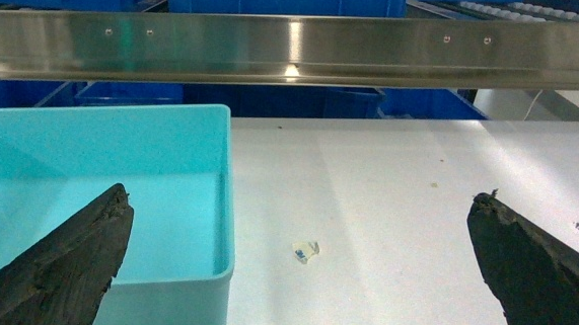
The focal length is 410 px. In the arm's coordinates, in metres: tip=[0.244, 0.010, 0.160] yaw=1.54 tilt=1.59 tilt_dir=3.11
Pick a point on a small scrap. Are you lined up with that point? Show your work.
Small scrap: at (305, 252)
Where the gripper would land if lowered straight down: below the image
Offset right in the image: about 0.035 m
Offset up in the image: about 0.216 m
Image right, in the arm's axes = (cos(yaw), sin(yaw)) = (cos(1.54), sin(1.54)) = (0.031, 1.000)
Image up, in the arm's axes = (-sin(yaw), cos(yaw)) = (-1.000, 0.031)
Move = offset right * image right + offset up * image up = 0.035 * (0.031, 1.000) + 0.216 * (-1.000, 0.031) = (-0.215, 0.042) m
Goal = tip + move = (0.244, 0.010) + (-0.215, 0.042) = (0.029, 0.052) m
Length of the move = sqrt((-0.215)^2 + 0.042^2) = 0.219 m
Lined up (within 0.02 m)? 0.219 >= 0.02, so no
